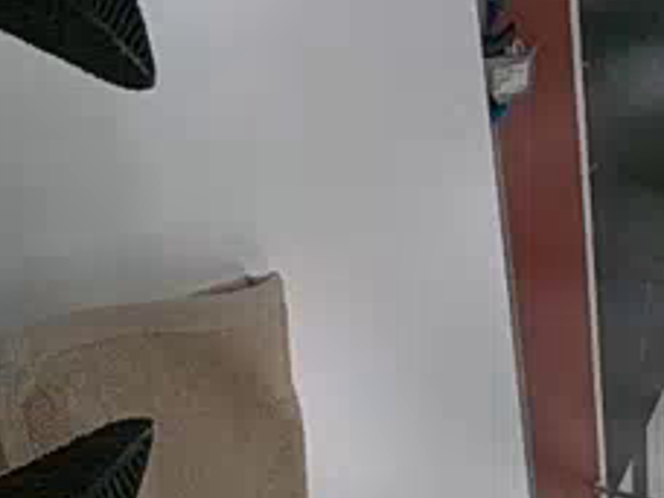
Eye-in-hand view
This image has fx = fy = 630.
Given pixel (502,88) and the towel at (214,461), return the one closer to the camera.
The towel at (214,461).

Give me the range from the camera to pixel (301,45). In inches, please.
Approximately 14.9 in.

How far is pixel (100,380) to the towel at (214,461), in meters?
Approximately 0.084 m.

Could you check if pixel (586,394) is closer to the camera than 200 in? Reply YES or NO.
YES.

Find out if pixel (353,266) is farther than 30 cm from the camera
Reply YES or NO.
YES.

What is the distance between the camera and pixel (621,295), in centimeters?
Approximately 367.5 cm.

